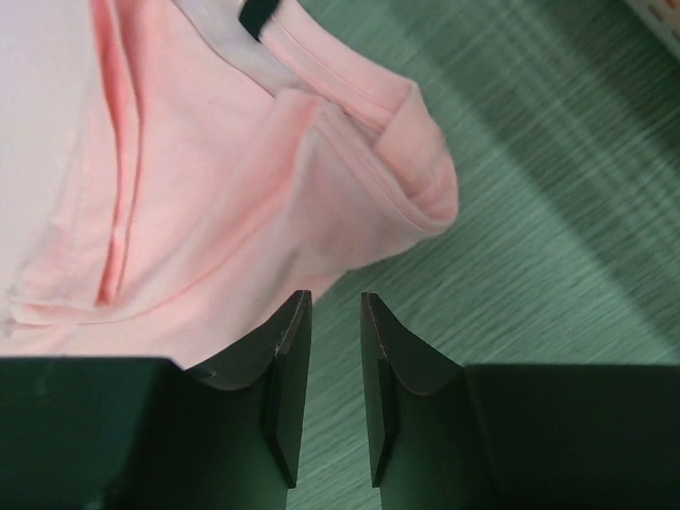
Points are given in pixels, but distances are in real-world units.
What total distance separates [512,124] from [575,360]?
0.308 feet

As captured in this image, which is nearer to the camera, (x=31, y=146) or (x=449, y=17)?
(x=449, y=17)

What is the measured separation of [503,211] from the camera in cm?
16.2

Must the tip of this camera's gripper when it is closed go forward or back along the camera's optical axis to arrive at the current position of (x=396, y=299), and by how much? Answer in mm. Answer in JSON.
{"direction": "forward", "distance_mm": 27}

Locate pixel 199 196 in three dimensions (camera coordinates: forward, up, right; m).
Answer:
(0.199, 0.028, -0.068)

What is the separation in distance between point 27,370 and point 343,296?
15.1 cm

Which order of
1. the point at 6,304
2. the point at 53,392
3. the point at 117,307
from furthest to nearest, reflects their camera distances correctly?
the point at 6,304 > the point at 117,307 > the point at 53,392

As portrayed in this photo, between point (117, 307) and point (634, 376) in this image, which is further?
point (117, 307)

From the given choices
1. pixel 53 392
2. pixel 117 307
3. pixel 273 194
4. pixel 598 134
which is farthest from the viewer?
pixel 117 307

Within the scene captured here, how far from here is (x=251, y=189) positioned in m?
0.185

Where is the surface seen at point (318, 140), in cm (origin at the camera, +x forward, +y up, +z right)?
(16.8, 4.6, -0.9)

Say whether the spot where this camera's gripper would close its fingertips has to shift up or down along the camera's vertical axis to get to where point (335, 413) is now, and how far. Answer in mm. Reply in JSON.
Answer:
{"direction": "down", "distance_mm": 54}

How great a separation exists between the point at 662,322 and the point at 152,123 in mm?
234

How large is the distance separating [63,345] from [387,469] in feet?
0.749

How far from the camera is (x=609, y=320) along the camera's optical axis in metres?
0.155

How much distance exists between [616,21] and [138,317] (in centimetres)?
24.1

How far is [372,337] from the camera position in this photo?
0.107 metres

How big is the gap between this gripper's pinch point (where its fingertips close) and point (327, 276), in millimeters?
36

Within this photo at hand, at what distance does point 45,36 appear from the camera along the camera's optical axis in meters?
0.218

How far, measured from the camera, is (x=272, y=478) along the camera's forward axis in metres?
0.079

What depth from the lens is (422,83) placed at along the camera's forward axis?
0.547ft

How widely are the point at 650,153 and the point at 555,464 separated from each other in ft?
0.522

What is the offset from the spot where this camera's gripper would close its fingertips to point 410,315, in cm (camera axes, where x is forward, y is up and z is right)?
(2.6, -0.8, 3.2)

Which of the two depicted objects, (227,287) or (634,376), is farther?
(227,287)

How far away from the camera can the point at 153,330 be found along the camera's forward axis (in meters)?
0.211

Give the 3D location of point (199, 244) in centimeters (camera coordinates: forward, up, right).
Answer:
(19.4, 0.4, -6.6)

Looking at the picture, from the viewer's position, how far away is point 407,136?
0.164 m
